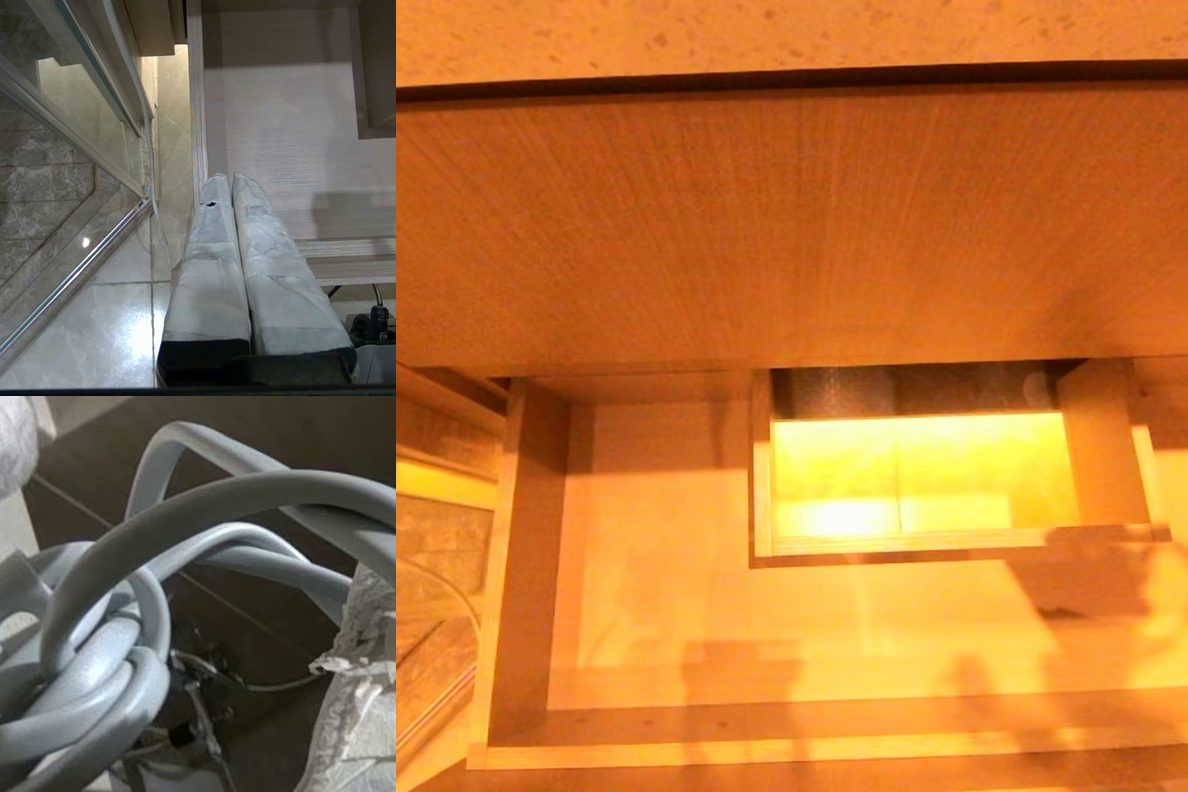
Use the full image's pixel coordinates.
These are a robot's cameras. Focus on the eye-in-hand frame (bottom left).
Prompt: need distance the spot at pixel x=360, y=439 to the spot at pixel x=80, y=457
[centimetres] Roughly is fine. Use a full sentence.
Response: The vector from the spot at pixel x=360, y=439 to the spot at pixel x=80, y=457 has a length of 28 centimeters.

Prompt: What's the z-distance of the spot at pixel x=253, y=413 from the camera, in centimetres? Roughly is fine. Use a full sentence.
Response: The spot at pixel x=253, y=413 lies at roughly 73 centimeters from the camera.

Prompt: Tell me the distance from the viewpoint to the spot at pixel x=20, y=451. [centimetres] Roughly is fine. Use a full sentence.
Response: The distance from the camera to the spot at pixel x=20, y=451 is 57 centimeters.

